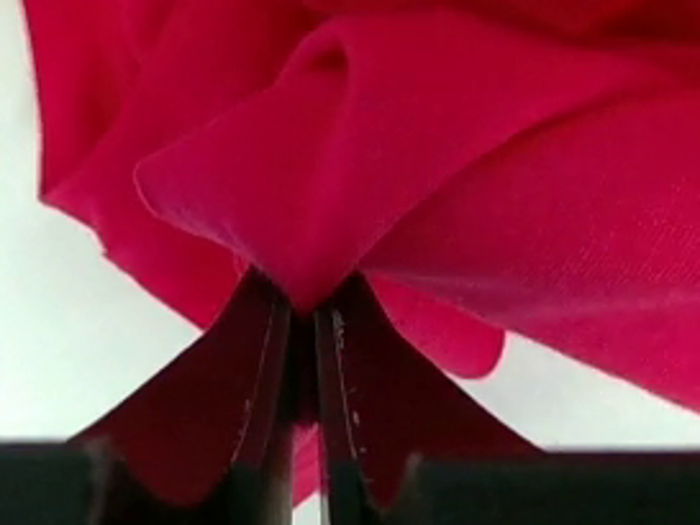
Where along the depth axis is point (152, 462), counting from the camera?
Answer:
Somewhere near 7.4 cm.
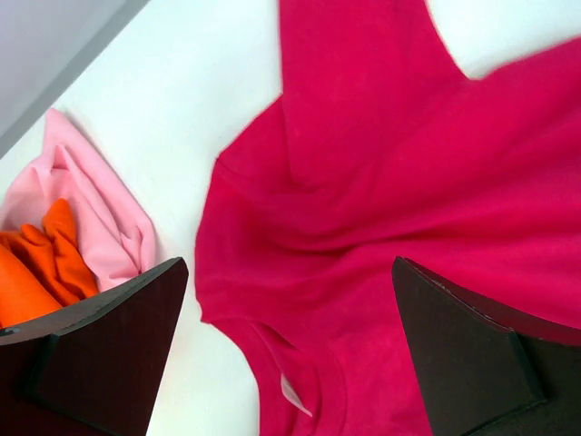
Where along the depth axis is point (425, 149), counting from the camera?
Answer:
Somewhere near 24.1 cm.
